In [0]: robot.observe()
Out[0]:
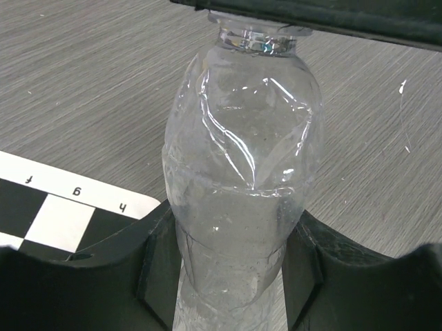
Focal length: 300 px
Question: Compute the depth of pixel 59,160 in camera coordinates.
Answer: 25.0 cm

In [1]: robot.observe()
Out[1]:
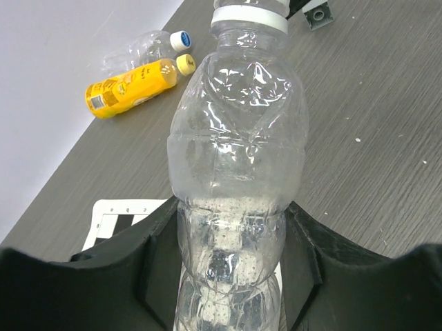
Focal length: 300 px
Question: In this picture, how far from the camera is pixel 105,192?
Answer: 50.2 cm

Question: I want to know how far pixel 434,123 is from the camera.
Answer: 25.4 cm

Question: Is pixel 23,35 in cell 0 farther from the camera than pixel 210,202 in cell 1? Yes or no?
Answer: Yes

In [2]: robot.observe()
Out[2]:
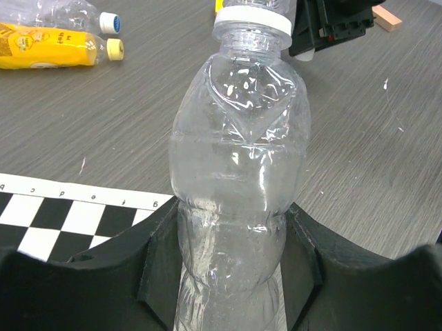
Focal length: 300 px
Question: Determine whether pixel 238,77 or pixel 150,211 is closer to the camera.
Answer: Pixel 238,77

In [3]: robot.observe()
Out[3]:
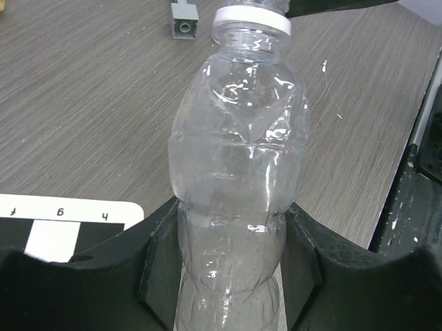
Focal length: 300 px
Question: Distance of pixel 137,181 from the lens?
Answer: 29.6 cm

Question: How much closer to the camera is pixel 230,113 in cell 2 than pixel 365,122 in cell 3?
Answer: 29.1 cm

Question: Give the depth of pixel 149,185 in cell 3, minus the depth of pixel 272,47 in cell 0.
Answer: 21.0 cm

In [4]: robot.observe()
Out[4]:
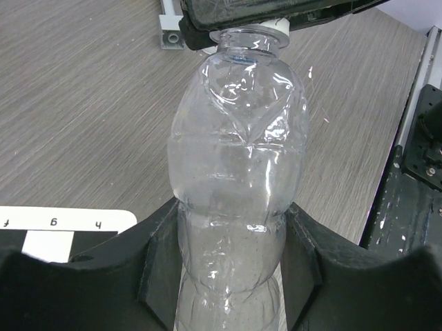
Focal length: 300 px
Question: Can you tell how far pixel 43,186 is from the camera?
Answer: 28.6 cm

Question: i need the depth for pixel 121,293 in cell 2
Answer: 6.4 cm

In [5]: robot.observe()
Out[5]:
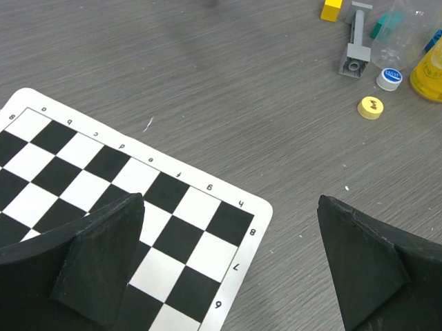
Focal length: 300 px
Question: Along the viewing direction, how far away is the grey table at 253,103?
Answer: 38.1 cm

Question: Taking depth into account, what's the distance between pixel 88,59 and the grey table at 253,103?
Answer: 23.0 cm

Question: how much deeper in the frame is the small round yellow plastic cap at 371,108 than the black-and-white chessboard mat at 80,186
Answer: 5.7 cm

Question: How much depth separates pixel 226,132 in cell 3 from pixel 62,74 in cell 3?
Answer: 23.7 cm

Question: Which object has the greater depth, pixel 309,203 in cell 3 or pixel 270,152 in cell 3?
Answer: Pixel 309,203 in cell 3

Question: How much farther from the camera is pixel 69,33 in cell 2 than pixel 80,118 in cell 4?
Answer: 11.1 cm

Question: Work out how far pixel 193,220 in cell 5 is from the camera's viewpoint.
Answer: 30.0 cm

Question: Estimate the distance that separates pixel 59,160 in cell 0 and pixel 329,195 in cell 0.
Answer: 24.2 cm

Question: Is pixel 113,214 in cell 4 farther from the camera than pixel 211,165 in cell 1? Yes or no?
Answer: Yes

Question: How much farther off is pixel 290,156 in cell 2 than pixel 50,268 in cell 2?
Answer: 6.2 cm

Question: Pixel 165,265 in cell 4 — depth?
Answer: 10.3 cm

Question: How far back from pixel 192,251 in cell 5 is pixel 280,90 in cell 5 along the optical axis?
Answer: 11.0 cm

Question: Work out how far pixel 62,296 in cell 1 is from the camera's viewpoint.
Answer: 4.9 cm

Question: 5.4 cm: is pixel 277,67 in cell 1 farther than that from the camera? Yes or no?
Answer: Yes

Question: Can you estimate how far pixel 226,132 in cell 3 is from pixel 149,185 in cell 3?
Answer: 21.0 cm

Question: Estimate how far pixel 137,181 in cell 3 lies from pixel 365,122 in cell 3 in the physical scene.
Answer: 30.2 cm

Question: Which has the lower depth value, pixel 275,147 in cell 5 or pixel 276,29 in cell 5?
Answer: Pixel 275,147 in cell 5

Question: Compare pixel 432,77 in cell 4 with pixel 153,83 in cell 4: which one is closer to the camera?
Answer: Pixel 153,83 in cell 4

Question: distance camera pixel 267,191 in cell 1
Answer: 10.2 cm

